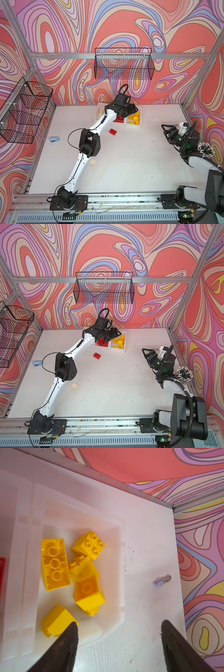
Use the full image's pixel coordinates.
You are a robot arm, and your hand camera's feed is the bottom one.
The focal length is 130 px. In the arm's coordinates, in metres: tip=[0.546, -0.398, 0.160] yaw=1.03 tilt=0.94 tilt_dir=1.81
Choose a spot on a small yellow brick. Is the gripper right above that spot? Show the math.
Small yellow brick: at (56, 621)
Going straight down, the gripper lands at: (60, 604)
Offset right in the picture ≈ -0.008 m
Offset up in the picture ≈ -0.015 m
Picture right, in the arm's axes = (cos(yaw), sin(yaw)) = (cos(1.03), sin(1.03)) = (0.515, 0.857)
Picture up, in the arm's axes = (-sin(yaw), cos(yaw)) = (-0.857, 0.515)
Move = offset right · picture right + offset up · picture up = -0.008 · (0.515, 0.857) + (-0.015) · (-0.857, 0.515) = (0.009, -0.015) m
Target = tip + move = (0.546, -0.398) + (0.009, -0.015) = (0.555, -0.413) m
Distance to move = √(0.009² + (-0.015)²) = 0.017 m
Lined up (within 0.02 m)? 0.017 < 0.02, so yes
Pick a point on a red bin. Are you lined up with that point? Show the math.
Red bin: at (18, 564)
Going straight down, the gripper lands at: (60, 604)
Offset right in the picture ≈ -0.057 m
Offset up in the picture ≈ 0.048 m
Picture right, in the arm's axes = (cos(yaw), sin(yaw)) = (cos(1.03), sin(1.03)) = (0.515, 0.857)
Picture up, in the arm's axes = (-sin(yaw), cos(yaw)) = (-0.857, 0.515)
Move = offset right · picture right + offset up · picture up = -0.057 · (0.515, 0.857) + 0.048 · (-0.857, 0.515) = (-0.070, -0.024) m
Target = tip + move = (0.546, -0.398) + (-0.070, -0.024) = (0.476, -0.422) m
Distance to move = √((-0.070)² + (-0.024)²) = 0.074 m
Lined up (within 0.02 m)? 0.074 ≥ 0.02, so no
